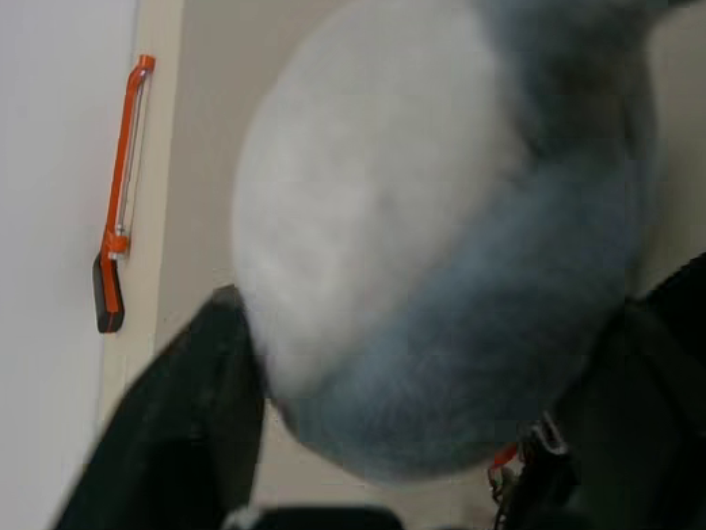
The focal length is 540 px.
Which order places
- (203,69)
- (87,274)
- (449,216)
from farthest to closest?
(87,274) > (203,69) > (449,216)

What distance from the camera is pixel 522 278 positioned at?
0.062 meters

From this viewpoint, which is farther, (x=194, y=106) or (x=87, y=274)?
(x=87, y=274)

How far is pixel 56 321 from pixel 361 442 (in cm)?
54.8

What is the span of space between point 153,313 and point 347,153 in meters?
0.367

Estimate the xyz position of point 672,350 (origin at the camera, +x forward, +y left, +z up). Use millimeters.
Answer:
(69, -42, -11)

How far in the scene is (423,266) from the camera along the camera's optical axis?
0.204 ft

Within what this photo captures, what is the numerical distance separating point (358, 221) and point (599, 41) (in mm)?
37

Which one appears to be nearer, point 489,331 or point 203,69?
point 489,331

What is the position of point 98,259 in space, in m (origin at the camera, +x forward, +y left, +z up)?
(0.506, 0.240, 0.005)

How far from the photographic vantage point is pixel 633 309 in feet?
0.249

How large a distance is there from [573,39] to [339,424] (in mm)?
57

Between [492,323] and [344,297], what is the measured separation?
0.018 m

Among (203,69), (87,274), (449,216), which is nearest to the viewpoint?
(449,216)

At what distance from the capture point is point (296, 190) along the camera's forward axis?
0.070 m

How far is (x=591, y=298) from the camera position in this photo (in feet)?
0.226

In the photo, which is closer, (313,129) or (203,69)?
(313,129)

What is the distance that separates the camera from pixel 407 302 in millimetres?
64

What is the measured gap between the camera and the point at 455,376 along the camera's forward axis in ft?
0.218

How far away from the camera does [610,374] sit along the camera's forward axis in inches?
2.89

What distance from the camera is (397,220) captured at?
0.204ft

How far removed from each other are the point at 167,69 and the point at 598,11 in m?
0.405

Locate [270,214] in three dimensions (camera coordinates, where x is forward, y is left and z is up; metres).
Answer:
(0.072, 0.011, 0.007)
